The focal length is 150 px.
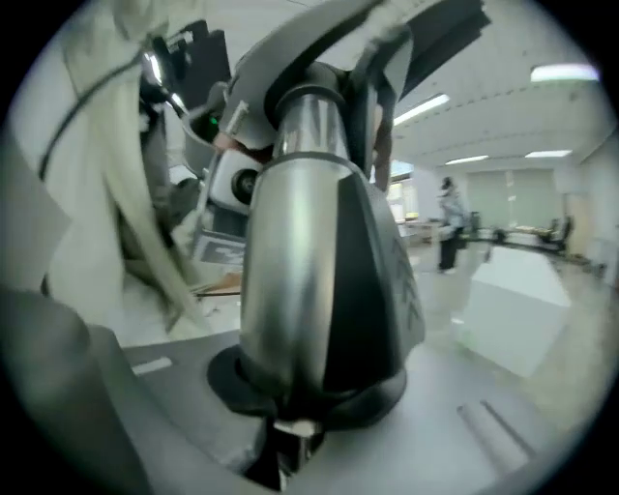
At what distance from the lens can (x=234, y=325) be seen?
1.367 meters
